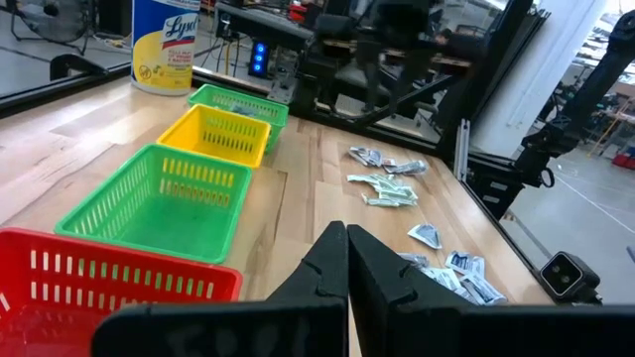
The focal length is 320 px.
* **pixel (58,239) observed depth (cm):** 20
* **pixel (80,19) distance to camera (cm):** 296
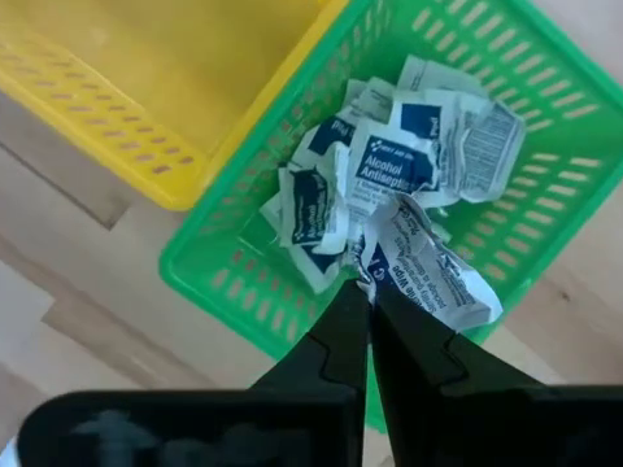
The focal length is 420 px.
* **pixel (152,90) observed depth (cm):** 19
* **pixel (226,134) distance to camera (cm):** 20
